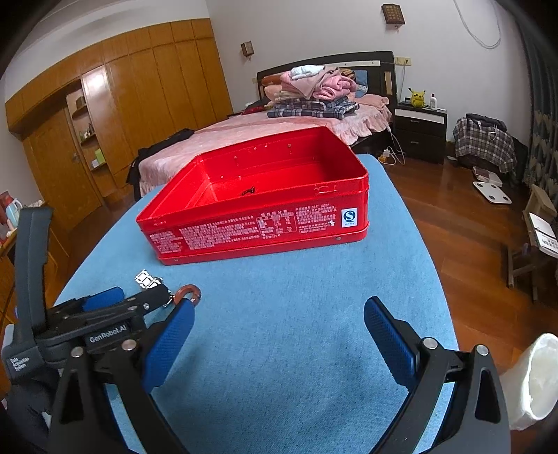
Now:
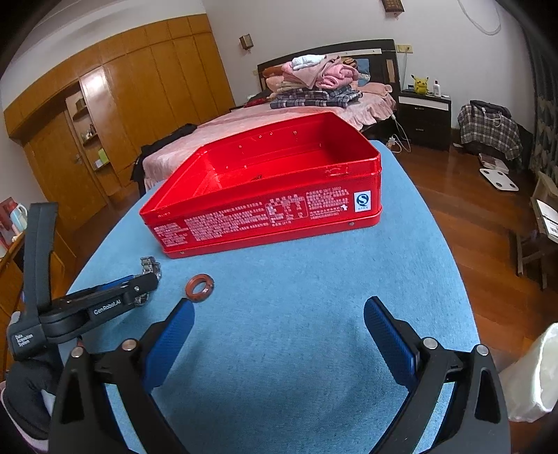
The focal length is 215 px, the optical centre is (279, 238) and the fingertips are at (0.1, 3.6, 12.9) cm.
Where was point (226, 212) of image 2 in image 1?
[219, 224]
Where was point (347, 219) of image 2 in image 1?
[335, 234]
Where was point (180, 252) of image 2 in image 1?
[174, 259]
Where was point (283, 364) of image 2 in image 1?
[269, 370]
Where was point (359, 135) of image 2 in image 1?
[350, 152]
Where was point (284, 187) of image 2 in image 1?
[275, 202]
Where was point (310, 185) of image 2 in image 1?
[300, 201]
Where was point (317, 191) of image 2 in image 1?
[306, 207]
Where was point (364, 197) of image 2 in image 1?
[351, 214]
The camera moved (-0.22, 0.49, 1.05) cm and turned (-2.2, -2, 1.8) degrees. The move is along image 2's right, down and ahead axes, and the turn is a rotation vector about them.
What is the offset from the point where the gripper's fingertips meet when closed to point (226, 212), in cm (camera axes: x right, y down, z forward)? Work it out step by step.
Match in image 1: (219, 224)
Lens distortion: small
Corrected for the turn = (219, 224) rotated by (2.2, 2, -1.8) degrees = (226, 218)
Disparity in y = 218 - 212 = 6 px, too small to triangulate
Estimated depth: about 18.4 cm
Right of the camera = (x - centre x) * depth / focal length = (226 - 279) * 18.4 / 215 = -4.5 cm
Down from the camera = (y - centre y) * depth / focal length = (212 - 238) * 18.4 / 215 = -2.2 cm
Offset = (right, down, depth) - fingertips = (-4.5, -2.2, 18.4) - (0.1, 3.6, 12.9) = (-4.6, -5.8, 5.5) cm
Would closing now pinch that exact spot? no
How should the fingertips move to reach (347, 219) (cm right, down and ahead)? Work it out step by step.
Match in image 1: (335, 234)
Lens distortion: small
Corrected for the turn = (335, 234) rotated by (2.2, 2, -1.8) degrees = (343, 224)
Disparity in y = 224 - 219 = 5 px, too small to triangulate
Estimated depth: about 18.5 cm
Right of the camera: about 6.1 cm
Down from the camera: about -1.7 cm
Offset = (right, down, depth) - fingertips = (6.1, -1.7, 18.5) - (0.1, 3.6, 12.9) = (6.0, -5.3, 5.6) cm
Would closing now pinch that exact spot? no
